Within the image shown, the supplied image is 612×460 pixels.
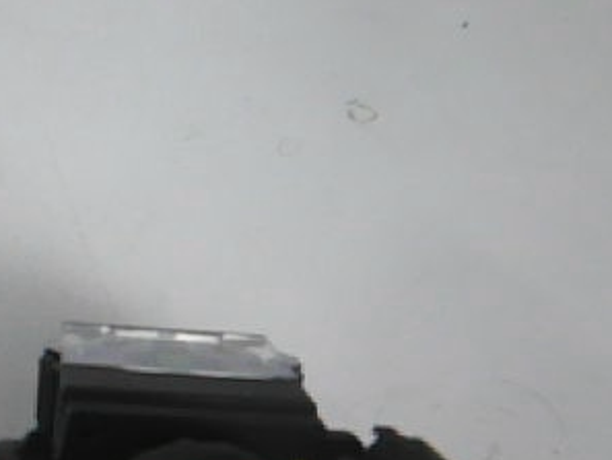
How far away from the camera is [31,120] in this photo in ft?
0.856

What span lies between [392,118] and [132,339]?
15.9 cm

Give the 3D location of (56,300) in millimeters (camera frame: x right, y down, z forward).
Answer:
(-65, 18, 260)

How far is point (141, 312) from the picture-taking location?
10.48 inches

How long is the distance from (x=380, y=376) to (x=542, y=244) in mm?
63

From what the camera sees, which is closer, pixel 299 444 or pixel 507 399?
pixel 299 444

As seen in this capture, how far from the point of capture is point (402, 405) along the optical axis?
0.941 ft

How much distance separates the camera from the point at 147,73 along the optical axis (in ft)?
0.890

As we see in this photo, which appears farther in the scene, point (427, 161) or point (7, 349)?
point (427, 161)

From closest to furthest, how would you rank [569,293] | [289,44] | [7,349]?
[7,349] < [289,44] < [569,293]

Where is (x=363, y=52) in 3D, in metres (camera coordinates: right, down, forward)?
(0.016, -0.050, 0.290)

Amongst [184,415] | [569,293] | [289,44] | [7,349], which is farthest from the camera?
[569,293]

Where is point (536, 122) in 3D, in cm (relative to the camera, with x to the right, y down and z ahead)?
(6.7, -3.1, 30.5)

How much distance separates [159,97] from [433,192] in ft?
0.271

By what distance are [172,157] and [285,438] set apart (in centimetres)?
15.8

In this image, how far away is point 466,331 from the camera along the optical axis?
29.4cm

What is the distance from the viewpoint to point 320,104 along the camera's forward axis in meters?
0.285

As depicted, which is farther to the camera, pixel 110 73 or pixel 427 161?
pixel 427 161

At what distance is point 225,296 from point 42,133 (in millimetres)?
65

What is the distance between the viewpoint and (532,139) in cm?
30.4

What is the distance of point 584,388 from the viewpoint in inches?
11.95

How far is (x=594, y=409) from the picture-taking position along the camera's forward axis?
0.304 meters

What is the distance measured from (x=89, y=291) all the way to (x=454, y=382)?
10.7 cm
